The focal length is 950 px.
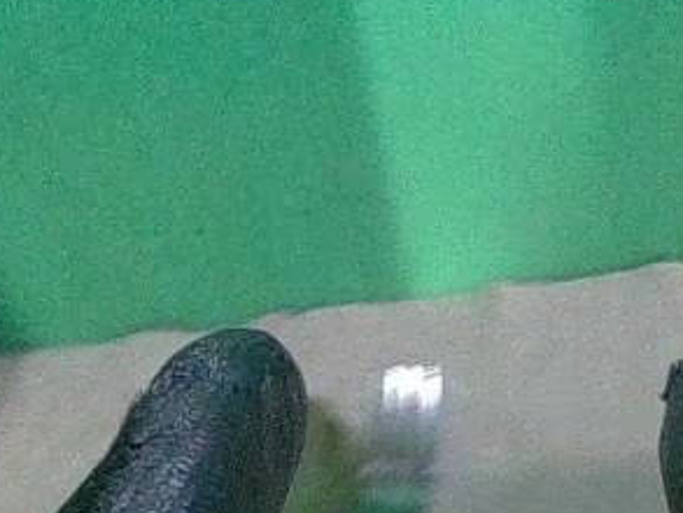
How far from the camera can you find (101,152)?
0.38m

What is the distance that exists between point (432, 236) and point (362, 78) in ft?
0.23

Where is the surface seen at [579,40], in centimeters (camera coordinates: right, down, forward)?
(8.7, -7.8, 34.2)

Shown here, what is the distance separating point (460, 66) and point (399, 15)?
29mm

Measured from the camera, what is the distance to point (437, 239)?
384 mm

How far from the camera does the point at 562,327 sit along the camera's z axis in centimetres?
36.6

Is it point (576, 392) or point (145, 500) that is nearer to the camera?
point (145, 500)

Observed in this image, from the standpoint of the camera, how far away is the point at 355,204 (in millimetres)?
381

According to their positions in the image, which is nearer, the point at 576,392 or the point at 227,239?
the point at 576,392

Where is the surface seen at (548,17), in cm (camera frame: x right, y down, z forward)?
(7.5, -8.6, 34.0)

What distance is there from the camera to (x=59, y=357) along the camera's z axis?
419 millimetres

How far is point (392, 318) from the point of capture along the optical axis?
394 millimetres

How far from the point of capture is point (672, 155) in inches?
14.11

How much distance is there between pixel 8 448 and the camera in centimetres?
36.6

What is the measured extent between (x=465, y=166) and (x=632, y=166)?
0.214 feet

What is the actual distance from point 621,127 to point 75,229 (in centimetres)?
22.3

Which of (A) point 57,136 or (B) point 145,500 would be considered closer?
(B) point 145,500

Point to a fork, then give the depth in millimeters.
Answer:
(371, 481), 306 millimeters
